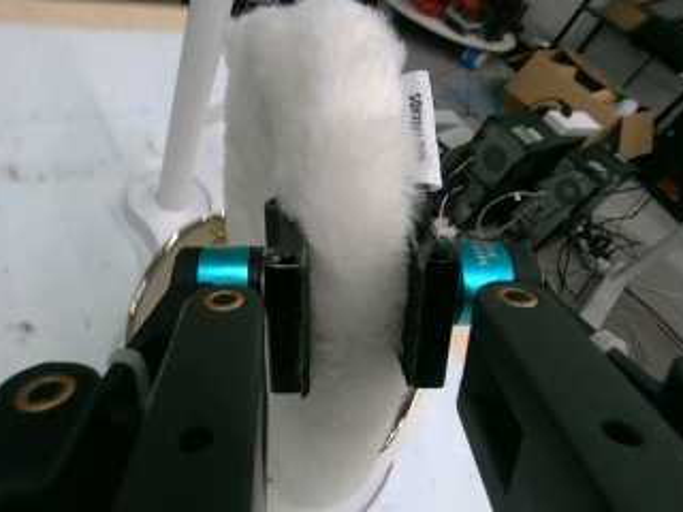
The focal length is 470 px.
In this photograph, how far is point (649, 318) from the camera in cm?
170.1

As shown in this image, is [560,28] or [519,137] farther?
[560,28]

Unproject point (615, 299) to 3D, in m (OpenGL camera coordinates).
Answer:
(0.890, -0.143, -1.577)

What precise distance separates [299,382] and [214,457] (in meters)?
0.050

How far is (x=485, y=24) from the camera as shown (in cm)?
273.3

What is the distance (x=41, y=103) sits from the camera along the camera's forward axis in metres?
0.340

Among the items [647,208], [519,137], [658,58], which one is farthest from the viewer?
[658,58]

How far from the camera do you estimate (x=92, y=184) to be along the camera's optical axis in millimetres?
310

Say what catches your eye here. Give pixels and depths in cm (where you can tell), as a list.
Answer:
- sewn label [421, 118]
- fur [325, 129]: 9.5 cm

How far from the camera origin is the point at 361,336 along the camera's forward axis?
0.330 ft

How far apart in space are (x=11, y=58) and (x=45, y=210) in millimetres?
172

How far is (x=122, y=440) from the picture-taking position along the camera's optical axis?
0.059m

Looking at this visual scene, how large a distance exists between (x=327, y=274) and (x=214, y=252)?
0.023 m

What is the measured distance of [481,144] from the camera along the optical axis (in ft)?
4.817

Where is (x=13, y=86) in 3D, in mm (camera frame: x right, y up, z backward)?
(-255, 132, -340)

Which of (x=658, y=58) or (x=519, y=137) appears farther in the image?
(x=658, y=58)

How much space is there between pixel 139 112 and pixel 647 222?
2289mm

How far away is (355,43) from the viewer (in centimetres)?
9.8
